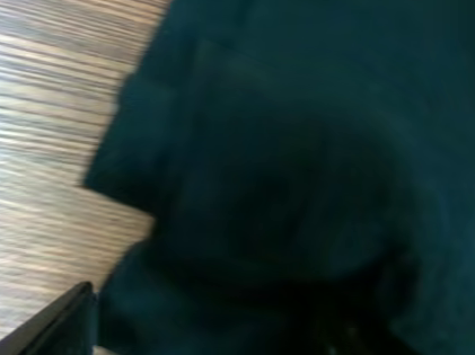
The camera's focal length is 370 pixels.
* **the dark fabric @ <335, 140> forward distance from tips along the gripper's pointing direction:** 6.0 cm
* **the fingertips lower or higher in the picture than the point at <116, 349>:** higher
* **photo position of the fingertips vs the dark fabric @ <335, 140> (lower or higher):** lower
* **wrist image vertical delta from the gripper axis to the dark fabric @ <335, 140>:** up by 2.1 cm
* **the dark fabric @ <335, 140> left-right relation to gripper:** right
